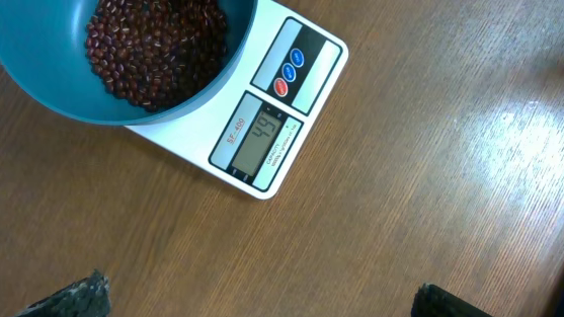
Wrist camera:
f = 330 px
Question: Give the along-axis distance from the fingertip plane to the blue TARE button at x=296, y=54.
Answer: Around 225 mm to go.

Question: Sideways, where's the bowl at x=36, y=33 compared to the fingertips?
Answer: Probably 159 mm left.

Question: Check whether the blue TARE button at x=296, y=54 lies right of the TCP.
Answer: Yes

